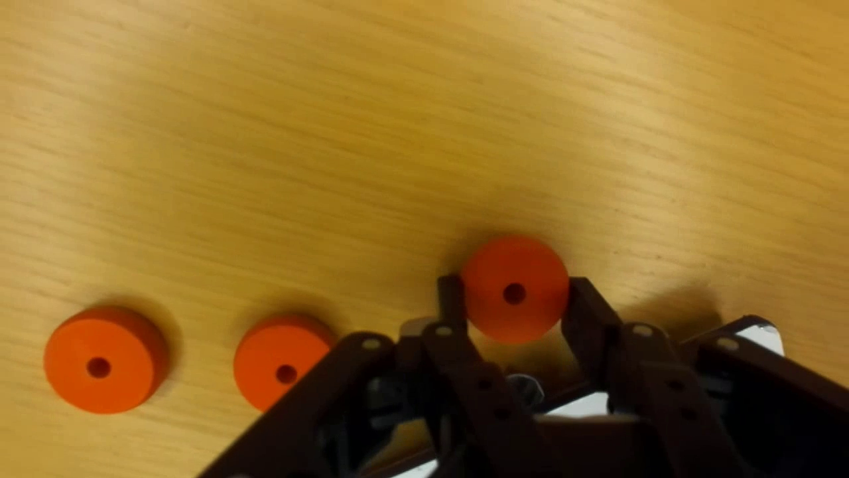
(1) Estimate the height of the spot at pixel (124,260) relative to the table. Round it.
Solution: 0 cm.
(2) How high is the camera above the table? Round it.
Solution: 16 cm.
